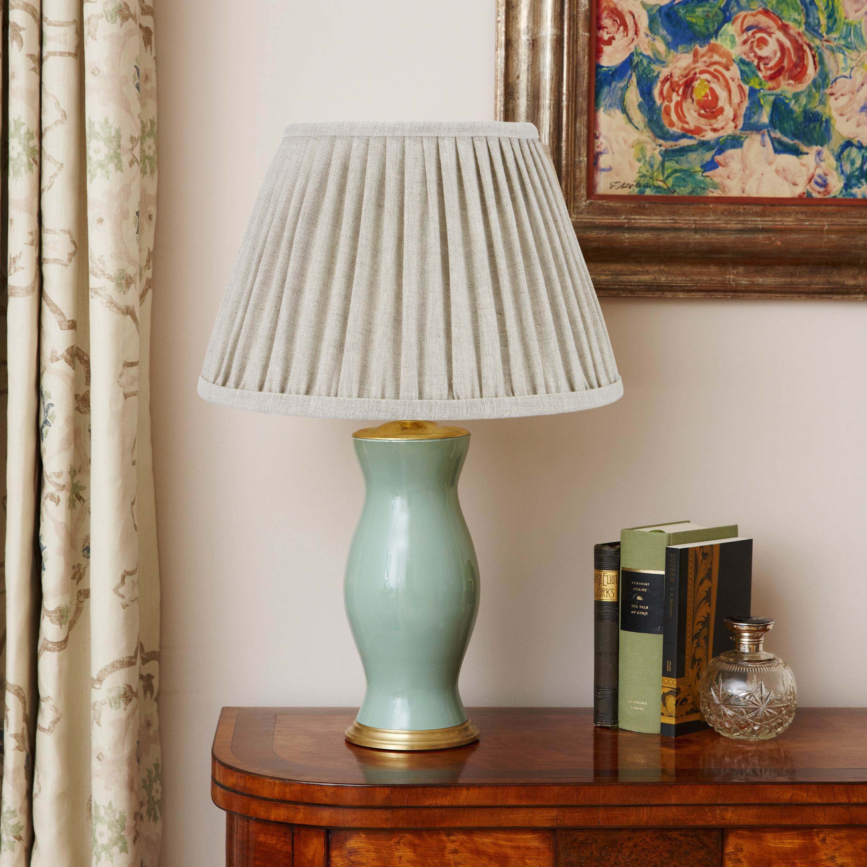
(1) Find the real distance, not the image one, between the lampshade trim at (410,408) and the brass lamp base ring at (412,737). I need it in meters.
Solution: 0.35 metres
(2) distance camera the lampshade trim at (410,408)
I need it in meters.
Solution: 1.14 metres
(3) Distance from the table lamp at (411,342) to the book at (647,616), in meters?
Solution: 0.42 metres
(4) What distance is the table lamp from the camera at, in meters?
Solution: 1.15 metres
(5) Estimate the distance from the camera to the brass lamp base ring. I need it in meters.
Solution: 1.31 metres
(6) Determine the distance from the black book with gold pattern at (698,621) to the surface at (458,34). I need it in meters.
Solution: 0.71 metres
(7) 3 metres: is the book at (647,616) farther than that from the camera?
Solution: no
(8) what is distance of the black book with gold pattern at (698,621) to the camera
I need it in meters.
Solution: 1.38 metres
